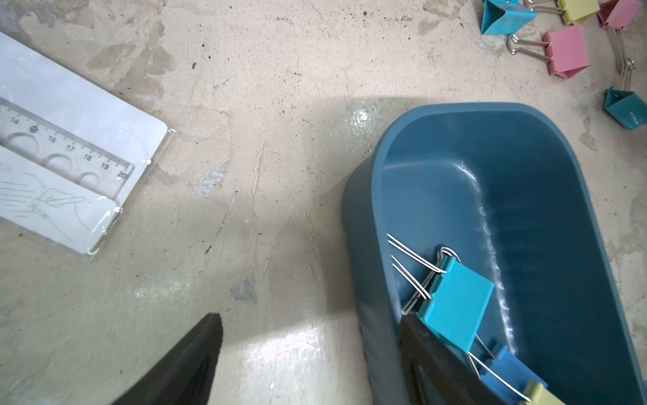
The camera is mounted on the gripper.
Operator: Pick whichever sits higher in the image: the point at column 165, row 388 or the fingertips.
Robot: In the image, the fingertips appear higher than the point at column 165, row 388.
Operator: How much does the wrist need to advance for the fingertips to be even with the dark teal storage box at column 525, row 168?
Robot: 9.8 centimetres in the pointing direction.
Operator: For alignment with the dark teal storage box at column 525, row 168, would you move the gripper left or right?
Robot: I'm going with right.
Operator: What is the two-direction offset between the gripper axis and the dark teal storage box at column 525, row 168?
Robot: It's 15.7 centimetres to the right and 2.9 centimetres up in the gripper's frame.
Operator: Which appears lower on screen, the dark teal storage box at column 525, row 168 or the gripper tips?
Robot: The gripper tips are lower in the 2D image.
